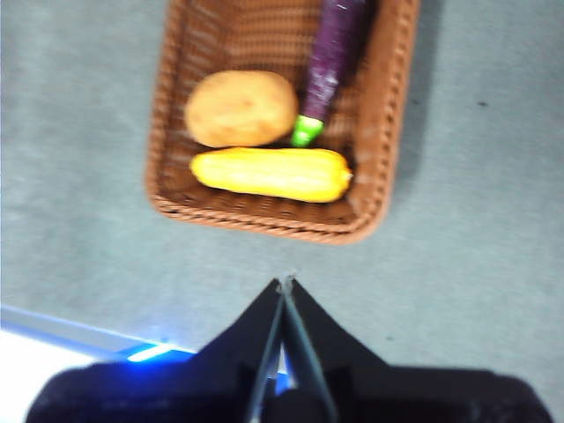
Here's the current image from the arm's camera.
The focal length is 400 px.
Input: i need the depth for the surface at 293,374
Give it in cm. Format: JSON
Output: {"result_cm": 10.8}
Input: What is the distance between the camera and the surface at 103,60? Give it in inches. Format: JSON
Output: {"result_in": 16.0}
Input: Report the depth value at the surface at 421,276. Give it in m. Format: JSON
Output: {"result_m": 0.332}
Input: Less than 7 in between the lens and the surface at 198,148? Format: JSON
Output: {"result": false}
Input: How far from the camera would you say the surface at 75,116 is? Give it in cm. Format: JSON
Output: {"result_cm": 41.2}
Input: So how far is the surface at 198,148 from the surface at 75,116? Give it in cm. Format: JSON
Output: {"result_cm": 16.0}
